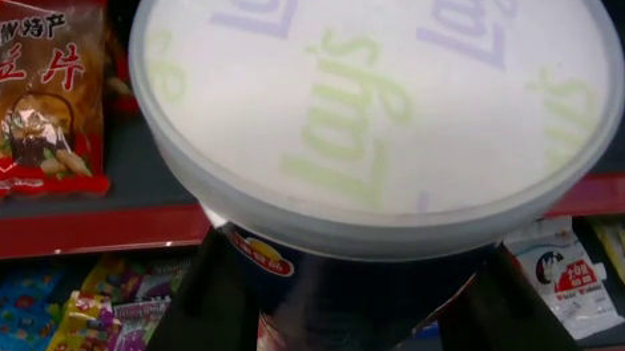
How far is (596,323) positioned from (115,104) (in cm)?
81.8

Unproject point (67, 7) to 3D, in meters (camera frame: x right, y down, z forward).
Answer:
(-0.259, -0.177, 0.465)

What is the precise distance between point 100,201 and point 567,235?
0.785 metres

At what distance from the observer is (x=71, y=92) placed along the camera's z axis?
1.434 feet

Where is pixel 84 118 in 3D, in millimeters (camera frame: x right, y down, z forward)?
(-231, -57, 440)

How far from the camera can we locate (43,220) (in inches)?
16.07

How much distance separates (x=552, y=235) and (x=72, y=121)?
2.617ft

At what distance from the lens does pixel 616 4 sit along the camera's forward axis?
0.612 m

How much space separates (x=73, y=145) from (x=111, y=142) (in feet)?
0.214

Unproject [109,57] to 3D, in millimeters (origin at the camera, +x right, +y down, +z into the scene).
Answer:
(-241, -139, 521)

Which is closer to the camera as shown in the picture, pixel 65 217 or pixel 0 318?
pixel 65 217

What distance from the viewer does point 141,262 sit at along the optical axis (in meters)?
0.858

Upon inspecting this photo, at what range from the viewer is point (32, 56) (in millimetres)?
439

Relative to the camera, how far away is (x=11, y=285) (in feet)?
2.673

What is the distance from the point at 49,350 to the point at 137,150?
0.483 meters

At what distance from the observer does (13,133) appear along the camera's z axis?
1.384 ft

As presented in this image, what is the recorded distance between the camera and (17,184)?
1.390 ft

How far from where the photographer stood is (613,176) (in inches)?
16.01

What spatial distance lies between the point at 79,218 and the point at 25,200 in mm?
66

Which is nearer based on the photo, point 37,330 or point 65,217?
point 65,217
